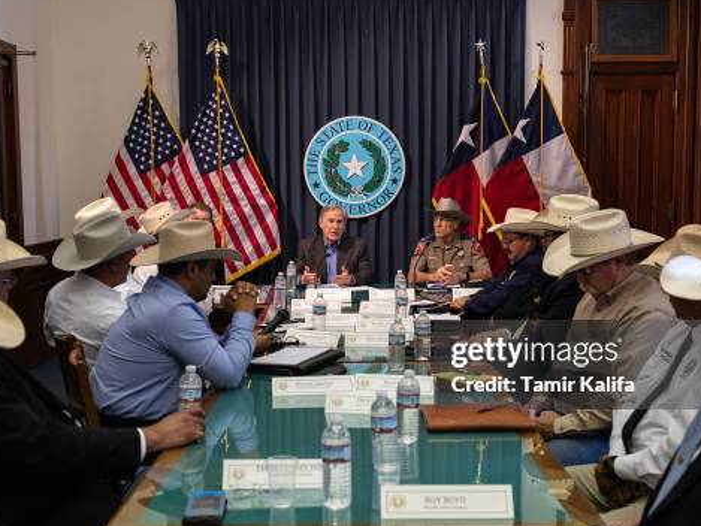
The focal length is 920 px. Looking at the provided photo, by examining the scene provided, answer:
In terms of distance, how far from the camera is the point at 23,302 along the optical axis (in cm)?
602

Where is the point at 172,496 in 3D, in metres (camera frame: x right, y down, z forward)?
(-0.36, 0.47, 1.87)

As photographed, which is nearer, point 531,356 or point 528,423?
point 528,423

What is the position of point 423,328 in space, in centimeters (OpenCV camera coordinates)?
(27, 24, 345)

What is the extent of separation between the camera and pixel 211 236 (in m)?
2.97

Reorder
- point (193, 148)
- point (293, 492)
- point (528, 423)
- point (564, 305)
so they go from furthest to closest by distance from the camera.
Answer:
1. point (193, 148)
2. point (564, 305)
3. point (528, 423)
4. point (293, 492)

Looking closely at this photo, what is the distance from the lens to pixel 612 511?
2.39 metres

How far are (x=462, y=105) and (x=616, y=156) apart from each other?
4.09 feet

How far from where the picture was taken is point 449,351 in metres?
3.57

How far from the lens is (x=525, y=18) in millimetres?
6897

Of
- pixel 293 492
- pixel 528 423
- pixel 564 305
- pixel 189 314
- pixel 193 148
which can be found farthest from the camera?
pixel 193 148

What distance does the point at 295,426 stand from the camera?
240 cm

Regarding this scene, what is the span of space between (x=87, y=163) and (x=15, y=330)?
569 cm

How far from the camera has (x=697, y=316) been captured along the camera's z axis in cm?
242

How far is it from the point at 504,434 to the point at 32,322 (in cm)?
464

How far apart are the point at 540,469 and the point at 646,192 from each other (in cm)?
548

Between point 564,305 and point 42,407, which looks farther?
point 564,305

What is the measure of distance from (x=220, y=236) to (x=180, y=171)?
57 centimetres

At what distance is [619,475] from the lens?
2.43 meters

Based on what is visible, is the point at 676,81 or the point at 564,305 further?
the point at 676,81

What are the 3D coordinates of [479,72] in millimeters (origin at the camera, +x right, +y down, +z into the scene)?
(961, -1425, 6870)

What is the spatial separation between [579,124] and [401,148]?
4.44ft

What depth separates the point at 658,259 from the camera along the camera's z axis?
2.98 metres
